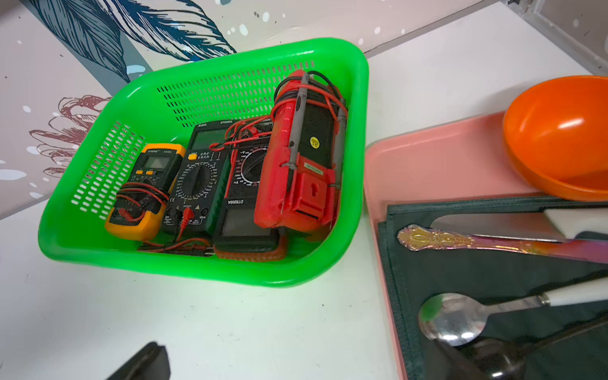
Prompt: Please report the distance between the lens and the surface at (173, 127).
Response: About 0.439 metres.

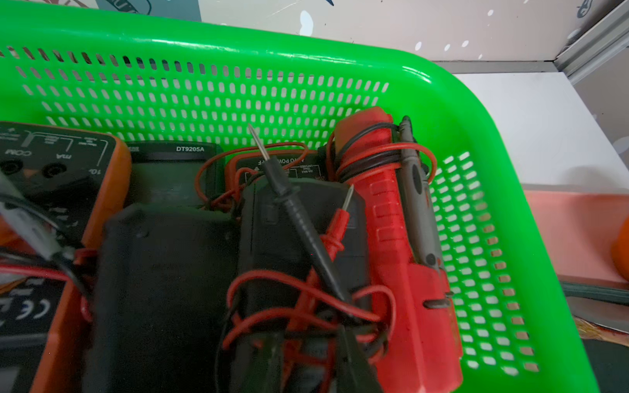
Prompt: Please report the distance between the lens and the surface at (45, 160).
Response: About 0.141 metres.

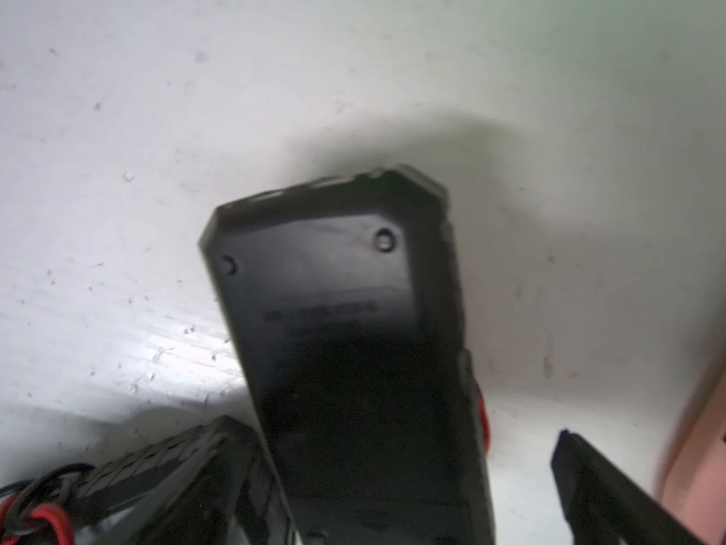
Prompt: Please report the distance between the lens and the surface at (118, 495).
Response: About 0.112 metres.

